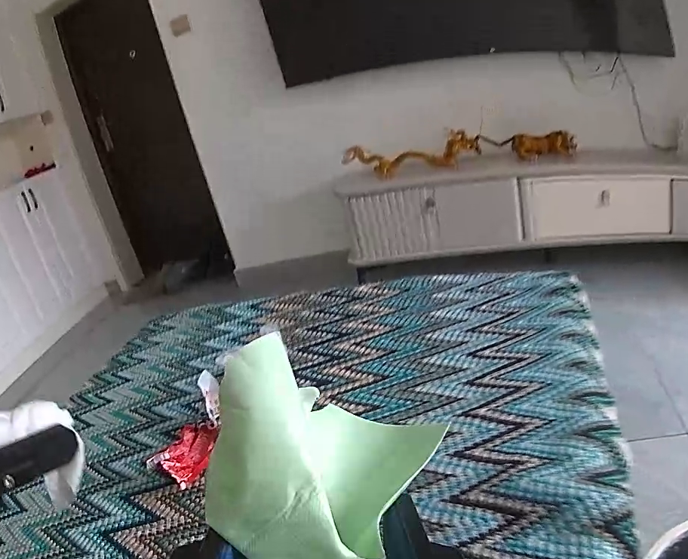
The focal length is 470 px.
So how far away from us is the point at column 433, row 127 in this picture? Reply in plain English.
Answer:
From the viewpoint of this photo, the point at column 433, row 127 is 1.72 meters away.
Need the closer of the point at column 308, row 373 and the point at column 466, row 264 to the camera. Reply in plain English.
Answer:
Of the point at column 308, row 373 and the point at column 466, row 264, the shallower in depth is the point at column 308, row 373.
So which is further, the point at column 99, row 318 or the point at column 387, row 250? Reply in plain English.
Answer:
Of the point at column 99, row 318 and the point at column 387, row 250, the one with the larger depth is the point at column 99, row 318.
Could you check which is nearer to the camera, the point at column 684, row 546 or the point at column 229, row 292? Reply in plain English.
Answer:
Between the point at column 229, row 292 and the point at column 684, row 546, the nearer to the camera turns out to be the point at column 684, row 546.
how far is it the point at column 308, row 373 to the point at column 229, row 292
Reply in plain English.
Answer:
The distance from the point at column 308, row 373 to the point at column 229, row 292 is 1.69 meters.
